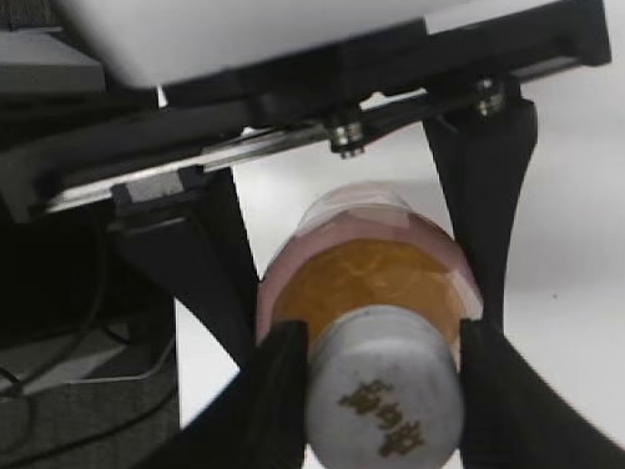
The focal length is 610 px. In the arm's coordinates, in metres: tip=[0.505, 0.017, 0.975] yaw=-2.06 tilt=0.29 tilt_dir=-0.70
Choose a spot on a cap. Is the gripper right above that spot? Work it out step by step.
Cap: pixel (383, 417)
Where the gripper would land: (386, 368)
Error right in the picture ≈ -0.002 m
Error up in the picture ≈ -0.003 m
Picture right, in the arm's axes = (cos(yaw), sin(yaw)) = (cos(-2.06), sin(-2.06)) = (-0.470, -0.883)
Picture up, in the arm's axes = (-sin(yaw), cos(yaw)) = (0.883, -0.470)
Move = error right * picture right + error up * picture up = -0.002 * (-0.470, -0.883) + (-0.003) * (0.883, -0.470) = (-0.002, 0.003) m
New position = tip + move = (0.505, 0.017) + (-0.002, 0.003) = (0.503, 0.020) m
Length of the move = sqrt((-0.002)^2 + 0.003^2) = 0.004 m
Lined up (within 0.02 m)? 0.004 < 0.02, so yes
